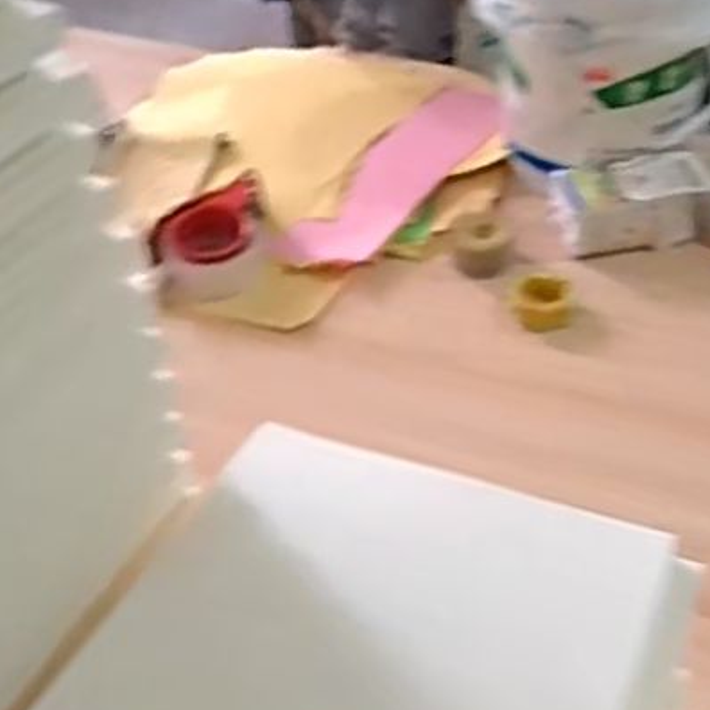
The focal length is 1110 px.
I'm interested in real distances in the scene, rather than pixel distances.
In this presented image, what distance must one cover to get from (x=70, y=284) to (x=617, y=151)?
739 mm

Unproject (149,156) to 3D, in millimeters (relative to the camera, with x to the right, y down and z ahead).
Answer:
(-223, -218, 1267)

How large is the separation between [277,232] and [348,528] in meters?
0.59

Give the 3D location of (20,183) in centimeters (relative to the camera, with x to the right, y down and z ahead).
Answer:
(-15.4, -7.9, 54.0)

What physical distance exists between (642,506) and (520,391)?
17.4 cm

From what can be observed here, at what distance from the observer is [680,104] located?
3.822 ft

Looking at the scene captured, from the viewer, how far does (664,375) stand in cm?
111.9

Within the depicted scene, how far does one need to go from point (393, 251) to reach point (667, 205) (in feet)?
0.94

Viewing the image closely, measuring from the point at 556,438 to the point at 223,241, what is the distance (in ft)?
1.29

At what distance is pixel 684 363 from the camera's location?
1.11m

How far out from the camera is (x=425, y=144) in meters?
1.25

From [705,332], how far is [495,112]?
376mm

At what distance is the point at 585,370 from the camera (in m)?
1.13

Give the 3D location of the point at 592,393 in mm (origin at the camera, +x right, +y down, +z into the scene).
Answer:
(249, 41, 1133)

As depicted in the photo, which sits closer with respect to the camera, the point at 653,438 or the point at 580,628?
the point at 580,628

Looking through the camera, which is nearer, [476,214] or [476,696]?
[476,696]

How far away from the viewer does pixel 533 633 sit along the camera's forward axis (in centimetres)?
56.5

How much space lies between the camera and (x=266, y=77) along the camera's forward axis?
1367 mm

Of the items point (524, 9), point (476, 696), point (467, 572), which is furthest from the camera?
point (524, 9)

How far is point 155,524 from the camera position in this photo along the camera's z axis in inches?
26.74

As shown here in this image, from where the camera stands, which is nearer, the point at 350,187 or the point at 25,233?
the point at 25,233

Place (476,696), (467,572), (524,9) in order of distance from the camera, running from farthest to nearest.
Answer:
(524,9), (467,572), (476,696)

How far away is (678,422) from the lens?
1115 millimetres
